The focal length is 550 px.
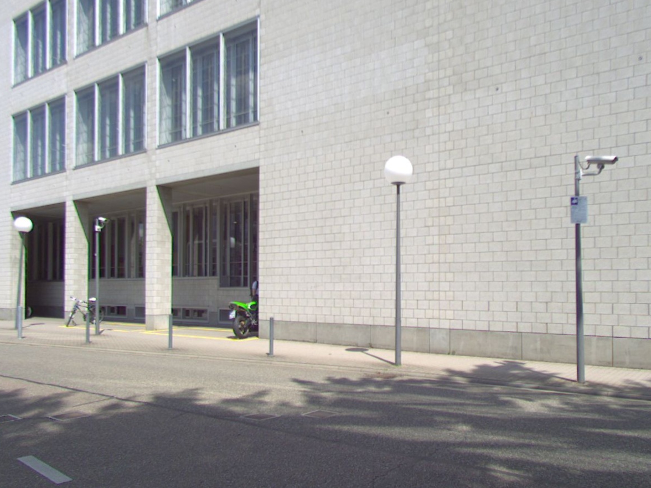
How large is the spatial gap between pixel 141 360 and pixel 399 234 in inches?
224

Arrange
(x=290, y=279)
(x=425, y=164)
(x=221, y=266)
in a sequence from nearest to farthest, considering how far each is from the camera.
(x=425, y=164), (x=290, y=279), (x=221, y=266)

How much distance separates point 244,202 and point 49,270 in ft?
52.8

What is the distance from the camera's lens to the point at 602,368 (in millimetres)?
8943

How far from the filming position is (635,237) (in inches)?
374

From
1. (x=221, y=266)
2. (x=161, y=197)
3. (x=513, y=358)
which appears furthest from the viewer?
(x=221, y=266)

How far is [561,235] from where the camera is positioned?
10300 mm

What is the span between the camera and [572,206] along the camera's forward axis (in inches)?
402

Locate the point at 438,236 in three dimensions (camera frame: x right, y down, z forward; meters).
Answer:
(2.49, -0.16, 11.98)

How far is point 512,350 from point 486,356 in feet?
1.76

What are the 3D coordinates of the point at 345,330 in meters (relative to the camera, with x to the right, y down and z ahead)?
(0.52, 2.06, 13.44)

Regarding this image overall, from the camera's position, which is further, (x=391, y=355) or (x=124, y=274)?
(x=124, y=274)

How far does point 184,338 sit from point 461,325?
7.50 m

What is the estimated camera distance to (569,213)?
403 inches

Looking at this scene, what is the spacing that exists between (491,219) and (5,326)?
1878 centimetres

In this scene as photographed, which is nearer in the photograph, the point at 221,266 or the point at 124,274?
the point at 221,266

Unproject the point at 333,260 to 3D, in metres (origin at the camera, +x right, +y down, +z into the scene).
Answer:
(0.22, 0.40, 13.82)

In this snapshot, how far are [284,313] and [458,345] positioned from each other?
5125mm

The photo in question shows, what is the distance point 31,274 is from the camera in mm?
29837

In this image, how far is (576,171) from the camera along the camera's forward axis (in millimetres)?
10200

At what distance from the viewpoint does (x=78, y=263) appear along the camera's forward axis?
2230 centimetres

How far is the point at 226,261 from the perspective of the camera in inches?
847
